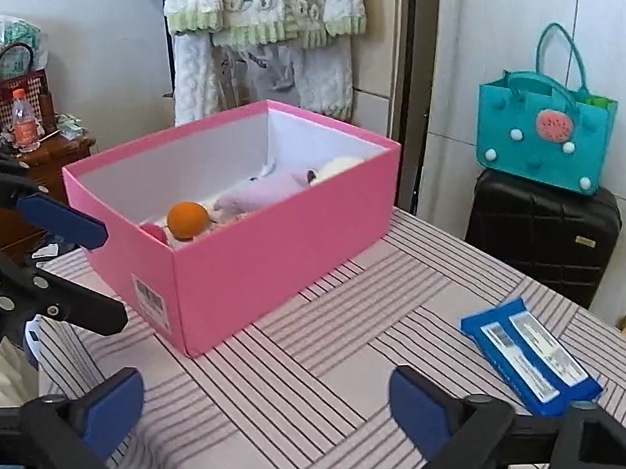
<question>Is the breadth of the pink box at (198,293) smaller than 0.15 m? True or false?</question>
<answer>False</answer>
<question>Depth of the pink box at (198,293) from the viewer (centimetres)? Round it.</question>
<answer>36 cm from the camera.</answer>
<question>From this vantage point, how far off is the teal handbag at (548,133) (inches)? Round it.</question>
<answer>Maybe 33 in.</answer>
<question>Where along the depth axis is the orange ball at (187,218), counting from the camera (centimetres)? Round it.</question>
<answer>51 cm, roughly.</answer>
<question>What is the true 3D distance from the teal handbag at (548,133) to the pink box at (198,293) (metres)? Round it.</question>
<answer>I get 0.85 m.</answer>
